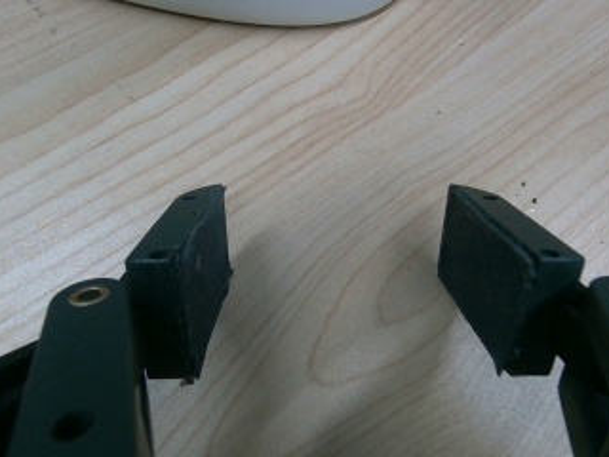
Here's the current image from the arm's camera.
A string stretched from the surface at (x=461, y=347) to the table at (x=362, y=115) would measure 7.5 cm.
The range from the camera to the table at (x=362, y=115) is 13.1 cm.
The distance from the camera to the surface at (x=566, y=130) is 12.9 cm.
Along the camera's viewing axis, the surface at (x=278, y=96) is 13.4 cm out.
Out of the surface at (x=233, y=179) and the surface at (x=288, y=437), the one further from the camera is the surface at (x=233, y=179).
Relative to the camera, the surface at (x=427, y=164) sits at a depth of 12.3 cm.
